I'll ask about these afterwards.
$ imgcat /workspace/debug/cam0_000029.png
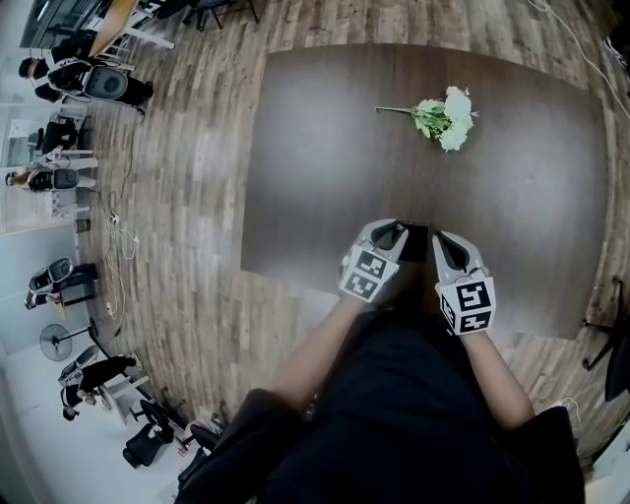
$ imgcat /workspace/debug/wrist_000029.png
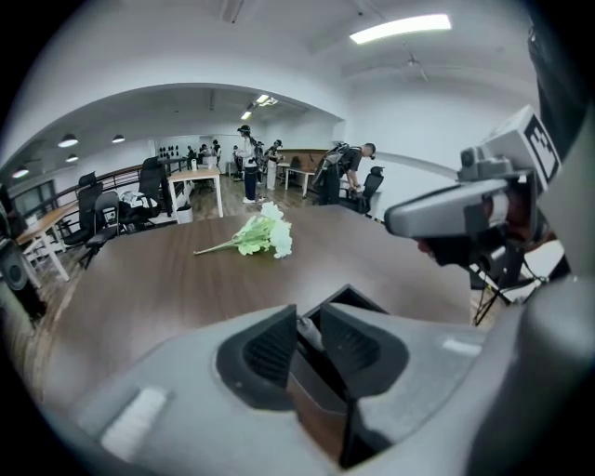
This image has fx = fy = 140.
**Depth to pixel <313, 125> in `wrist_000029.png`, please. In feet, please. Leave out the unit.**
11.7

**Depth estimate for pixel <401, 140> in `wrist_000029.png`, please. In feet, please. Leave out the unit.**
6.6

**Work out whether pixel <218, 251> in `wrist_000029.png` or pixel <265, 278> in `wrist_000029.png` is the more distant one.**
pixel <218, 251> in `wrist_000029.png`

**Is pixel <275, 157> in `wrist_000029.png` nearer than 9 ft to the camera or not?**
No.

